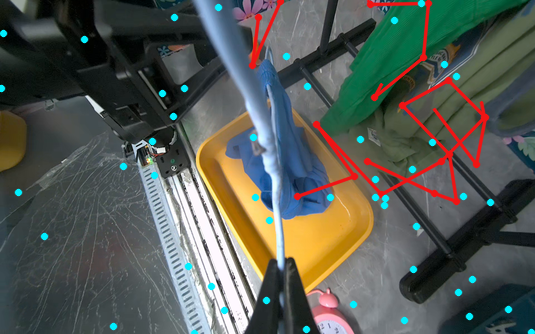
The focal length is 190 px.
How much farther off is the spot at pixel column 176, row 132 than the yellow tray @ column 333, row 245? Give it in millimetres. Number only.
96
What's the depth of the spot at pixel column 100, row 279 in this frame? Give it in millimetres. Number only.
408
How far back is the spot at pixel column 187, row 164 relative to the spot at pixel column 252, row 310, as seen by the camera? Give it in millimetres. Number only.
407
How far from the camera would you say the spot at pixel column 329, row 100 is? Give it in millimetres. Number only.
507
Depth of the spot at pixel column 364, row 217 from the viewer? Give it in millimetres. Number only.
381
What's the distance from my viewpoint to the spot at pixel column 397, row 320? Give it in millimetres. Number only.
371
